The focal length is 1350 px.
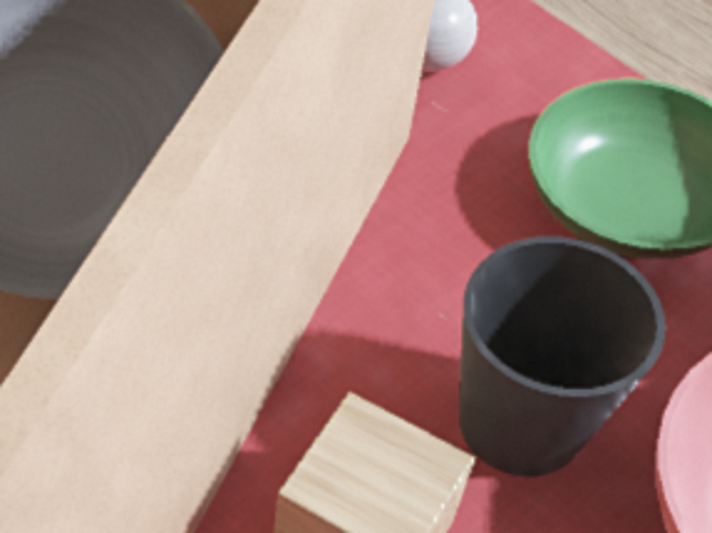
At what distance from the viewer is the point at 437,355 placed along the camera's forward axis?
612 mm

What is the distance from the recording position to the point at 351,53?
1.646ft

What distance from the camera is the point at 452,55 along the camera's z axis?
2.288 feet

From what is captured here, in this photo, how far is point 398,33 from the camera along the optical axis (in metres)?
0.57

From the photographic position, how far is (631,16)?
1725 mm

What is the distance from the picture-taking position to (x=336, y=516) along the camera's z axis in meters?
0.50

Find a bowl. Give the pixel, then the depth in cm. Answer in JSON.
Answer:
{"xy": [28, 107], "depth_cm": 59.9}
